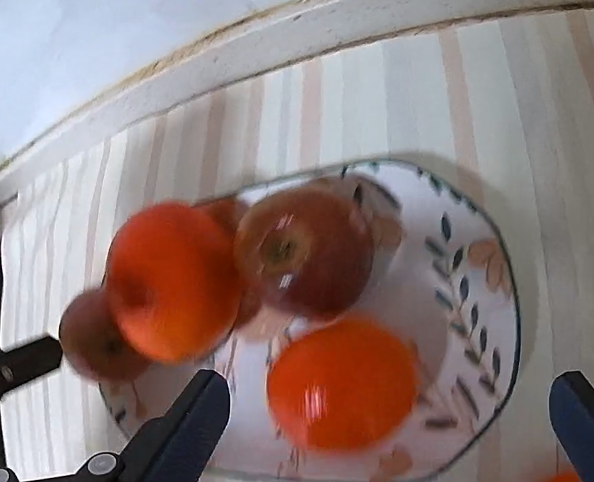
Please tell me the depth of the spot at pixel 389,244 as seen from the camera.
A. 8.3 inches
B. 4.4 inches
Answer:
A
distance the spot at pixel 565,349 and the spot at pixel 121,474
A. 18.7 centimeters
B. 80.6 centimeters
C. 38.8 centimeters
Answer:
A
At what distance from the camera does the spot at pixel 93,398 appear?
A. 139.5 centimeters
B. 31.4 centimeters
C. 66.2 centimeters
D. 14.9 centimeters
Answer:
B
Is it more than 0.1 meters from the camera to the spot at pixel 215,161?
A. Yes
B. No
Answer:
A
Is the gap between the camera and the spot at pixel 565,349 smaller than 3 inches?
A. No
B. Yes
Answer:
A
